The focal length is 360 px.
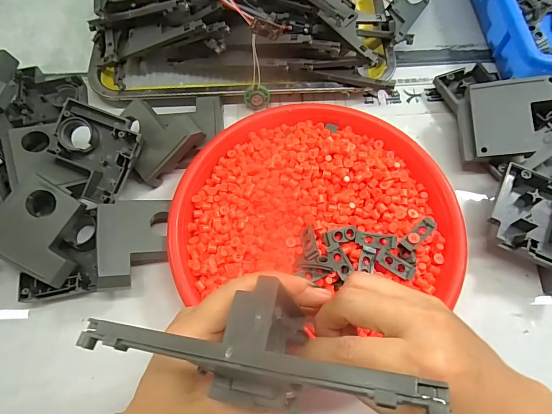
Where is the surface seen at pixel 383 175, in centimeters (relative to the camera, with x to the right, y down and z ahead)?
(10.0, -2.9, 33.6)

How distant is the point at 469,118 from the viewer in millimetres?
356

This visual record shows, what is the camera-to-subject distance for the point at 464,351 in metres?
0.171

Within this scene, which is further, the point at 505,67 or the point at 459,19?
the point at 459,19

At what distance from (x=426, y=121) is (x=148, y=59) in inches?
13.09

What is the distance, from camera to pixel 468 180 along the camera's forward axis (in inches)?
14.41

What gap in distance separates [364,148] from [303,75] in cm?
11.4

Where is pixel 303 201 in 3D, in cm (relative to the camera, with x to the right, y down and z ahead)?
(2.5, -0.5, 32.8)

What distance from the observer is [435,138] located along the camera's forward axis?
0.393 m

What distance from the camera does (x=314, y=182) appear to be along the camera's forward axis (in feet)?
1.100

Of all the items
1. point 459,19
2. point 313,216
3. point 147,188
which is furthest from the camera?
point 459,19

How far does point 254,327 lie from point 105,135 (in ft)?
0.886

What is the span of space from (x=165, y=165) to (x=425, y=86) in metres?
0.306

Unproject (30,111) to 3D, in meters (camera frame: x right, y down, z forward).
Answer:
(-0.282, -0.110, 0.402)

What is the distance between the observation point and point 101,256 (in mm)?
295

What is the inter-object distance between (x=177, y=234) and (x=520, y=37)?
1.291 ft

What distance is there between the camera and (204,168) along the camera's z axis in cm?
34.6

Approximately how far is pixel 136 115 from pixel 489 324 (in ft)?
1.248

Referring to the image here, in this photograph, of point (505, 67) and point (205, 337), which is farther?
point (505, 67)

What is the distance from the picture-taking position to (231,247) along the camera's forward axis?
310 millimetres

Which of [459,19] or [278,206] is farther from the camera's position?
[459,19]

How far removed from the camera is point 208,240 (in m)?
0.320

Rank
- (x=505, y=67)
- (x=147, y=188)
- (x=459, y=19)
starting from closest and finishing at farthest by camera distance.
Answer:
(x=147, y=188)
(x=505, y=67)
(x=459, y=19)
